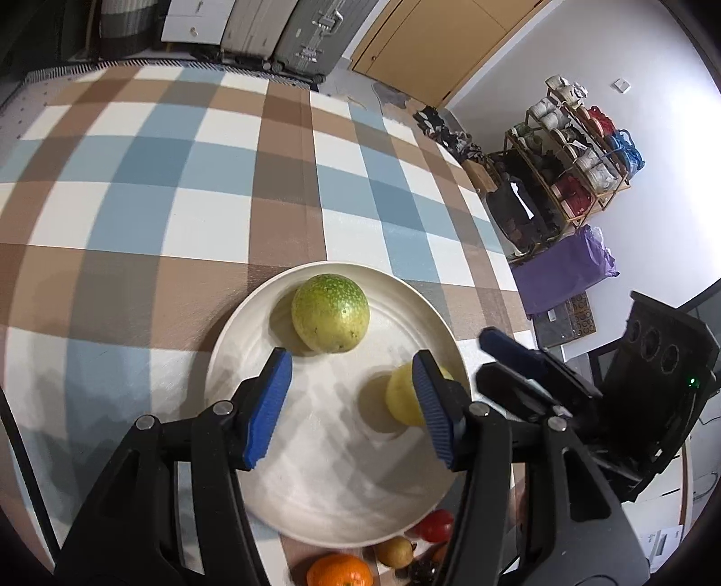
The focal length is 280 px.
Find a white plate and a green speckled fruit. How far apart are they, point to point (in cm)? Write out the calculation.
White plate: at (325, 510), depth ≈ 13.4 cm
Green speckled fruit: at (330, 312), depth ≈ 15.1 cm
Gap in the image plane ≈ 13.0 cm
Depth gap = 15.1 - 13.4 = 1.7 cm
Straight-line distance = √(gap in the image plane² + depth gap²) = √(13.0² + 1.7²) = 13.1 cm
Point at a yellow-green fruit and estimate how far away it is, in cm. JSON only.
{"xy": [401, 399], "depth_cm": 16.4}
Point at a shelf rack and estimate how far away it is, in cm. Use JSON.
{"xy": [572, 153], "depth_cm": 93.6}
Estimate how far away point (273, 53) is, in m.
1.07
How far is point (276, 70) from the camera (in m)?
1.13
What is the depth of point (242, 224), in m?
0.20
